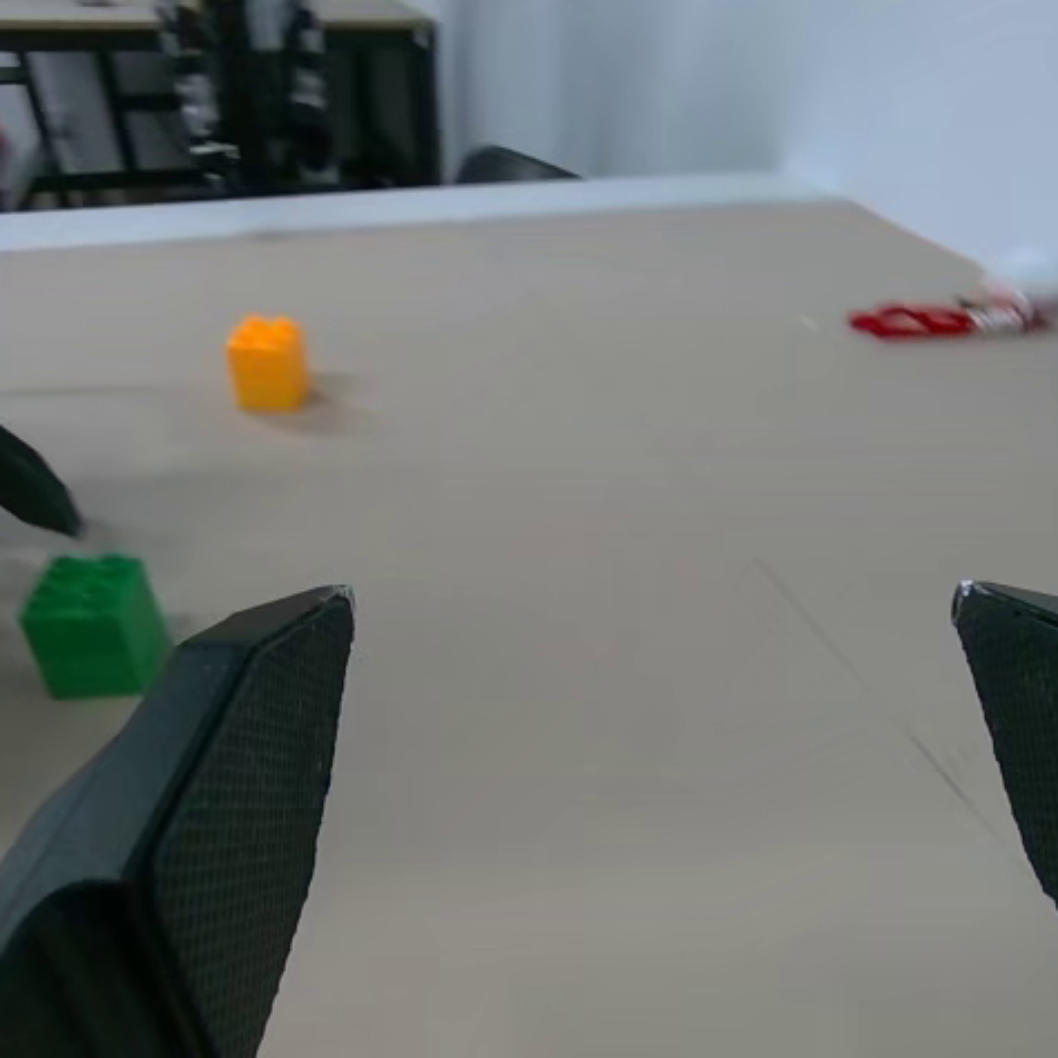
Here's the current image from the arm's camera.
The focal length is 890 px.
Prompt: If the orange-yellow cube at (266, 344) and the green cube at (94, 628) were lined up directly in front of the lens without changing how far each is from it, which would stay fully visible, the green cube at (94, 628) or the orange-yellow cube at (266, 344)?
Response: the green cube

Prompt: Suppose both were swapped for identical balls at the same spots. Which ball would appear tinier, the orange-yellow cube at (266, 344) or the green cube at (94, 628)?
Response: the orange-yellow cube

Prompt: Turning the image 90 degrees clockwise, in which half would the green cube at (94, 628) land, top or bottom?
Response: top

